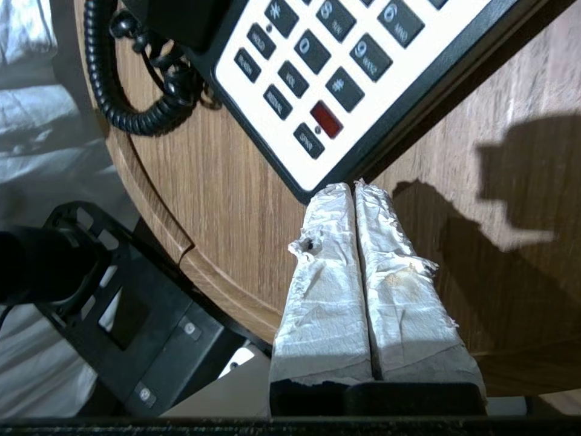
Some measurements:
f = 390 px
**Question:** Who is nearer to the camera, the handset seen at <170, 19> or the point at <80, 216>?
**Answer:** handset seen at <170, 19>

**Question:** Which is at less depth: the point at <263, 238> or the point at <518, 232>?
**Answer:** point at <518, 232>

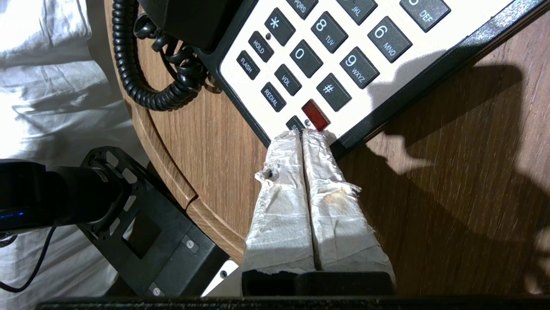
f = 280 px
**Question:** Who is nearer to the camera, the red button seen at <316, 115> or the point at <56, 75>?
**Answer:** red button seen at <316, 115>

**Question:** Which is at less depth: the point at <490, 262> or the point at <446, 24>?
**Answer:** point at <446, 24>

